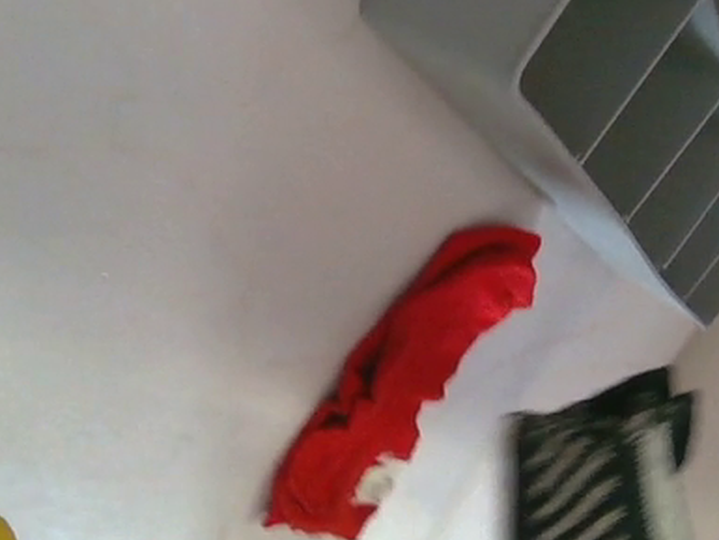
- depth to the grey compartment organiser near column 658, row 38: 25.9 centimetres
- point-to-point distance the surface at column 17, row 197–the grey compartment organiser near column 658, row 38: 22.1 centimetres
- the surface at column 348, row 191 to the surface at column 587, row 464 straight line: 16.5 centimetres
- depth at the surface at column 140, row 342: 28.2 centimetres
